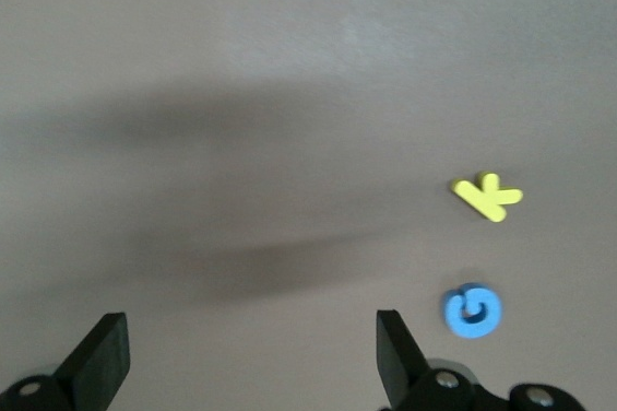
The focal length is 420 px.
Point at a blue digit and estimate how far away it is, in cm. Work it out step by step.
Position in the image: (471, 306)
Edge pixels: (443, 310), (501, 310)
Apparent span = 501 - 443 = 58 px
Actual span ~ 3.4 cm
Distance = focal length * actual span / apparent span = 420 * 3.4 / 58 = 24.6 cm
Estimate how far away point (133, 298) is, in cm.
24.5
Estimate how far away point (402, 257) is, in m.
0.243
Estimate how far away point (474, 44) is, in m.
0.222
